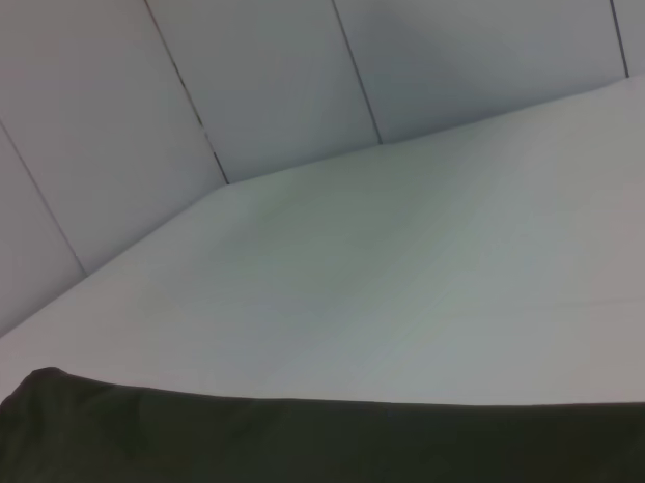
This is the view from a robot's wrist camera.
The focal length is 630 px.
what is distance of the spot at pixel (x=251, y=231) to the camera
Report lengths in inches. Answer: It's 36.8 inches away.
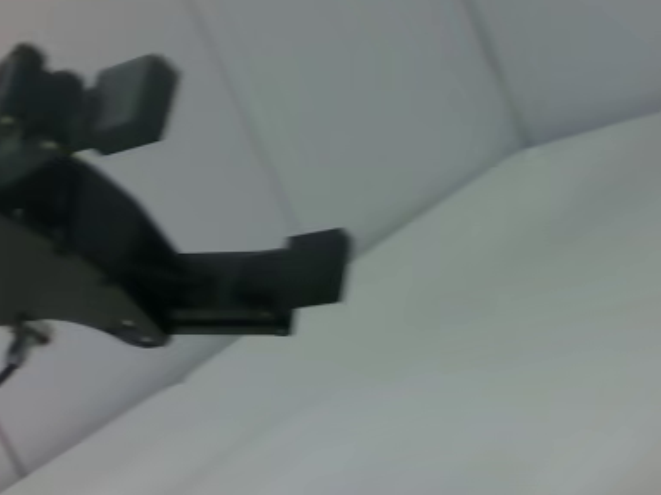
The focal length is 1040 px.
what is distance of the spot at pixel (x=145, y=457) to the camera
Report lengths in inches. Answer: It's 31.7 inches away.
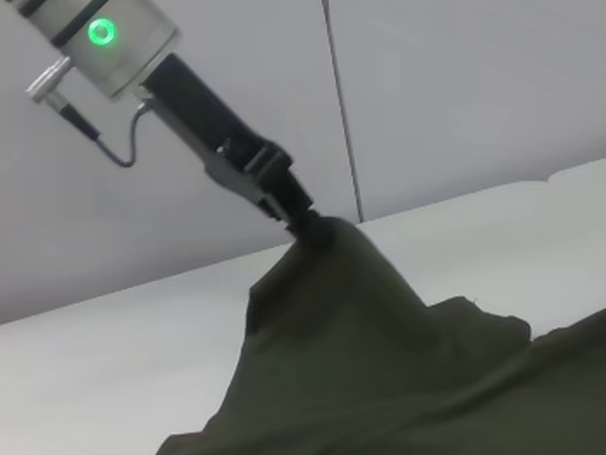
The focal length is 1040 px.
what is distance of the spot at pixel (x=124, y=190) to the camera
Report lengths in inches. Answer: It's 33.2 inches away.
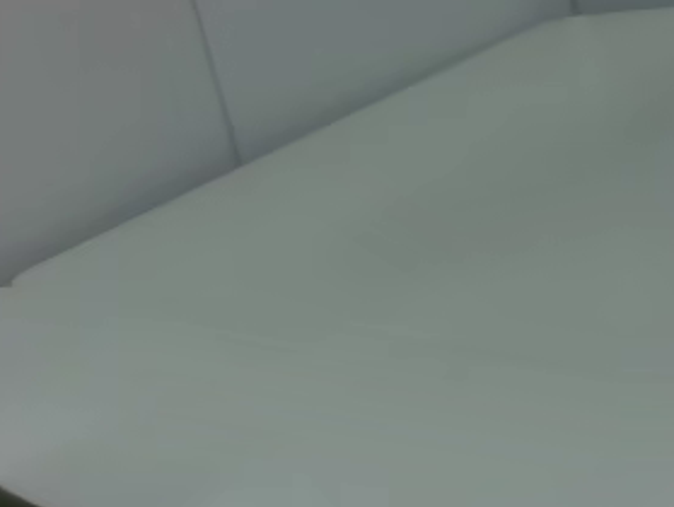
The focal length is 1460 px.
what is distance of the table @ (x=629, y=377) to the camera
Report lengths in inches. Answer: It's 22.7 inches away.
